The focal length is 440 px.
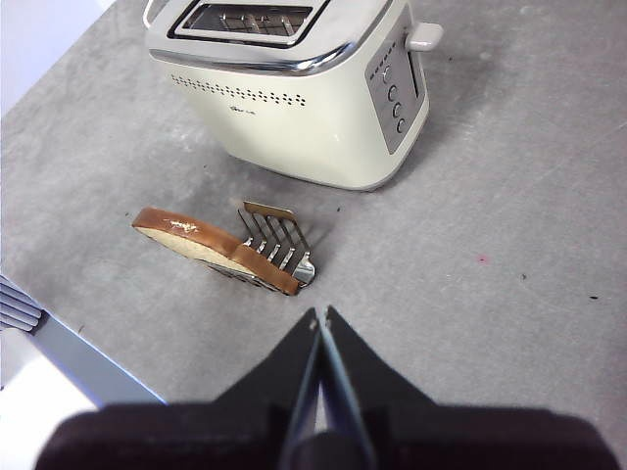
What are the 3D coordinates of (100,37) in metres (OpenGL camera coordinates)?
(-0.441, 0.392, -0.887)

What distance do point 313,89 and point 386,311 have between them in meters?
0.205

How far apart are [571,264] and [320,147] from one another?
0.788 feet

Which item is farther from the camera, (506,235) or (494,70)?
(494,70)

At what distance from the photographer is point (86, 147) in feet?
2.305

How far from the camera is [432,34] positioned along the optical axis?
37.1 centimetres

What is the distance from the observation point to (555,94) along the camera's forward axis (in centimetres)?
46.3

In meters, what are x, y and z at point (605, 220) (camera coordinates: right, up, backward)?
(0.244, 0.011, -0.381)

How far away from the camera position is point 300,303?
17.31 inches

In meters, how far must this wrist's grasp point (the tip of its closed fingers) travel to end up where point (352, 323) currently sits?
0.293

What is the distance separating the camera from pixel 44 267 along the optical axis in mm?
589

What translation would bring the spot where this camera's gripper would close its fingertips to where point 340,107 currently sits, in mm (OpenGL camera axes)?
(15, 134, -241)

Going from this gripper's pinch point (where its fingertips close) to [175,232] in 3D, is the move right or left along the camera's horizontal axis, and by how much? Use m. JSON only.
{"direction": "left", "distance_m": 0.116}

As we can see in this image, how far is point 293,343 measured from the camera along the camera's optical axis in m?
0.103

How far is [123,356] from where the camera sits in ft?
1.560

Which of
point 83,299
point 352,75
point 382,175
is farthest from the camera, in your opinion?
point 83,299

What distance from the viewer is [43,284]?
0.574 m

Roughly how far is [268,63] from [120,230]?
1.128 ft

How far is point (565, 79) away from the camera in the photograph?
468mm

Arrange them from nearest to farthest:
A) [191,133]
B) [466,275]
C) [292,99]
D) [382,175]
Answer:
[292,99]
[466,275]
[382,175]
[191,133]

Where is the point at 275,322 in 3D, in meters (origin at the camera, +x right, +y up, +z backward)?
(-0.045, -0.089, -0.437)

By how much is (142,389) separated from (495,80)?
505 mm

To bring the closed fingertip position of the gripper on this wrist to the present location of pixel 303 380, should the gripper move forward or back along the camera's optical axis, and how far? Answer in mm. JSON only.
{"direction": "back", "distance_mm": 36}

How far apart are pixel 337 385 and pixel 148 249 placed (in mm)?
501

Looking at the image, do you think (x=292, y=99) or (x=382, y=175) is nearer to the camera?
(x=292, y=99)

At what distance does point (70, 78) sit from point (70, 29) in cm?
14.7
